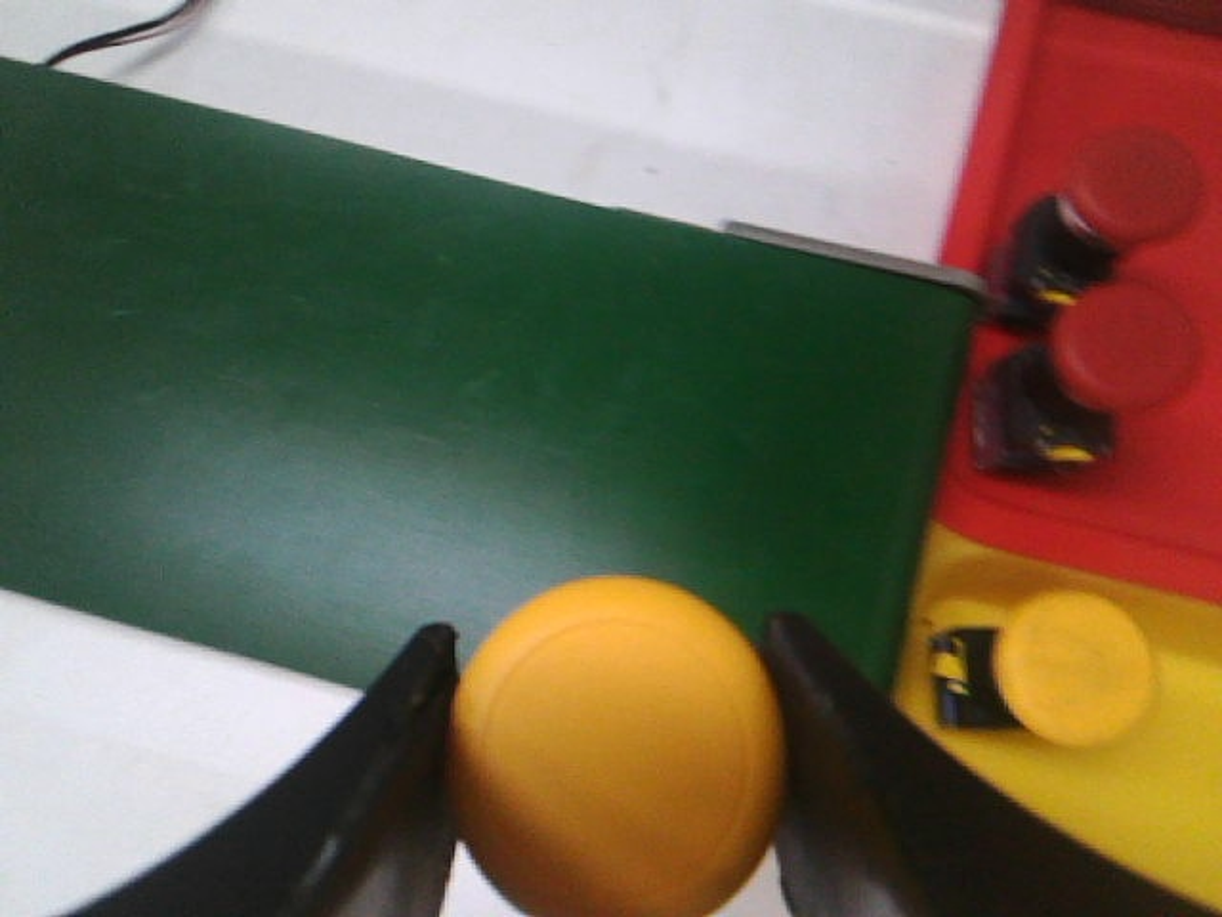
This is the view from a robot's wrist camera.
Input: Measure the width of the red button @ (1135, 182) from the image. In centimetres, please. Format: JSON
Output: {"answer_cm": 3.5}
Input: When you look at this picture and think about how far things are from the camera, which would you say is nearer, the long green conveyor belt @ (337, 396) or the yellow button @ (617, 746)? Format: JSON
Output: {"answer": "yellow button"}
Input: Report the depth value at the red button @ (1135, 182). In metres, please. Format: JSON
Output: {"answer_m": 0.267}
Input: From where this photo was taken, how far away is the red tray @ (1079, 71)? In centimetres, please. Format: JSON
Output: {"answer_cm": 36.6}
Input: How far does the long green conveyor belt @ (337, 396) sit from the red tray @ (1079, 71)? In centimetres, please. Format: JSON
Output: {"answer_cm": 30.7}
